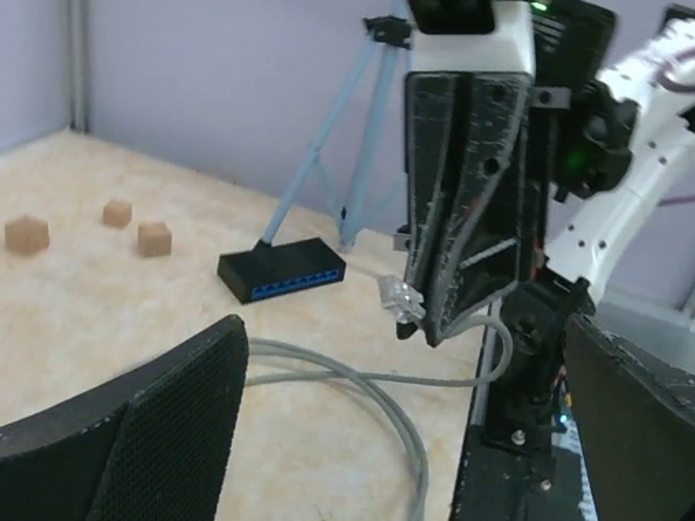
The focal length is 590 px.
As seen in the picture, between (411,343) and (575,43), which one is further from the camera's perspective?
(411,343)

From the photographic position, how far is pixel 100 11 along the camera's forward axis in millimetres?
937

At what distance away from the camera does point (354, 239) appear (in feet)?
2.67

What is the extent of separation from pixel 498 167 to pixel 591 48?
119mm

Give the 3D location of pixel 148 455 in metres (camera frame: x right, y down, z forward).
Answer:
(-0.030, 0.030, 0.093)

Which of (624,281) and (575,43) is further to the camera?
(624,281)

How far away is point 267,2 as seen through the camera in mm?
849

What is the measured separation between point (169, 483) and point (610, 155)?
348 millimetres

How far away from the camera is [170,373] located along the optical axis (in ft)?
0.35

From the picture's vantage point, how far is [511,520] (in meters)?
0.50

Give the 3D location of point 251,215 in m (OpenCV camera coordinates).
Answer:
(-0.134, -0.064, 0.859)

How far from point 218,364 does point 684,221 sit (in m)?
0.85

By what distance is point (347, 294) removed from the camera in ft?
2.43

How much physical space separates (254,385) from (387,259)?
0.31 meters

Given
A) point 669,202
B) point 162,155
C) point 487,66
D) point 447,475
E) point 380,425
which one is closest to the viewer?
point 487,66

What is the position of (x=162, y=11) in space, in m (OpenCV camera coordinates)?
(-0.274, -0.372, 0.906)

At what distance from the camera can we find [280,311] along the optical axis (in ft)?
2.26

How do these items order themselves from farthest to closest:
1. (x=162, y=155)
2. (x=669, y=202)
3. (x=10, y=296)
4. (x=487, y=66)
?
(x=162, y=155)
(x=669, y=202)
(x=10, y=296)
(x=487, y=66)

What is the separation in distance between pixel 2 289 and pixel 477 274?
552 millimetres

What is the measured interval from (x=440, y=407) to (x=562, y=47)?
1.297ft

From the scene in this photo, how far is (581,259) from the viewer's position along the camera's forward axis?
0.54 metres

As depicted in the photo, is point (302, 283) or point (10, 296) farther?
point (302, 283)

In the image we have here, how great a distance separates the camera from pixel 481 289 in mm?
266
